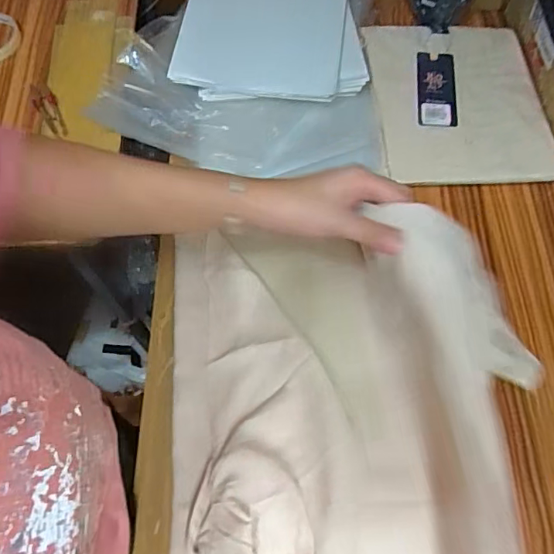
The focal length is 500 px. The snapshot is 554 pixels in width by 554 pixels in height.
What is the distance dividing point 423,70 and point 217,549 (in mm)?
598

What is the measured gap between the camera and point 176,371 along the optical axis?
0.491 metres

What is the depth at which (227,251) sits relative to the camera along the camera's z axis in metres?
0.532

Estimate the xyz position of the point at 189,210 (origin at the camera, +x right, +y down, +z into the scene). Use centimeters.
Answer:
(-6.7, -5.1, 37.5)

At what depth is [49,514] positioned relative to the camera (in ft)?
0.706

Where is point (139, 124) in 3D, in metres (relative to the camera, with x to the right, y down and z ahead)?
(-0.174, -0.193, 0.625)

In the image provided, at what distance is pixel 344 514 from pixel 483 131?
18.06 inches

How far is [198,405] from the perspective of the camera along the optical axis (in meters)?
0.475

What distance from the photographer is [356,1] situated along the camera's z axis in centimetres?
73.9

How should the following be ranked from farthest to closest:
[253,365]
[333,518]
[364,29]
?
[364,29] → [253,365] → [333,518]

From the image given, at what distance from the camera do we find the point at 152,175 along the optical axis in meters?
0.357

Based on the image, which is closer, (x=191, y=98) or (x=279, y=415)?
(x=279, y=415)

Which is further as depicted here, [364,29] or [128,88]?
[364,29]

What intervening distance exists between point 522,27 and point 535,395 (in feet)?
1.602

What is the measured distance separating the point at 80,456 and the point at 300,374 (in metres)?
0.266

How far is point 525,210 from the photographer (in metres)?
0.592

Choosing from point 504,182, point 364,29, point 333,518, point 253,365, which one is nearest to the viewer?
point 333,518

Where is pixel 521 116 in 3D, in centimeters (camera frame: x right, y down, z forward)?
(29.6, -19.5, 60.6)

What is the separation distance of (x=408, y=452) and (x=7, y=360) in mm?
367

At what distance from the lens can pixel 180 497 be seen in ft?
1.443

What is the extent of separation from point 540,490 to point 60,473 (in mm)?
437

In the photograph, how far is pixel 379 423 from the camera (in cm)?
47.5
